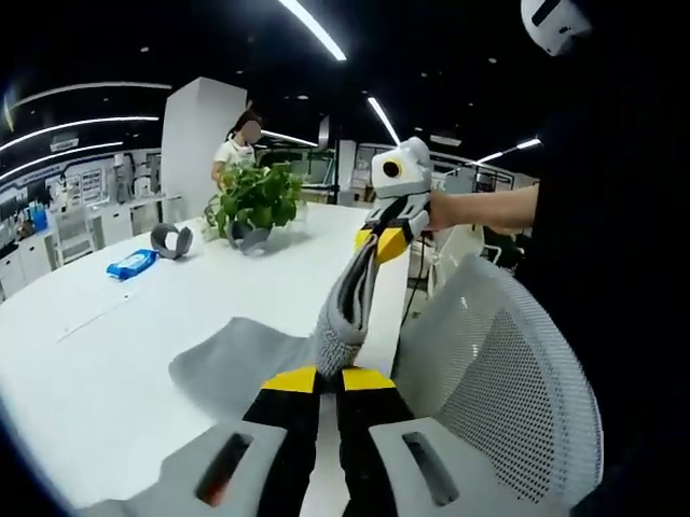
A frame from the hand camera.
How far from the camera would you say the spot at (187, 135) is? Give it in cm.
244.3
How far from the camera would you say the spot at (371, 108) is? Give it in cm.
389.8
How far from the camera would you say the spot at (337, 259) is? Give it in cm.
72.4
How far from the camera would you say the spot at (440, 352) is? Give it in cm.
27.3
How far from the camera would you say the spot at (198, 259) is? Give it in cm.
63.1
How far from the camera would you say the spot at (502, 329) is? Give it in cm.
18.8
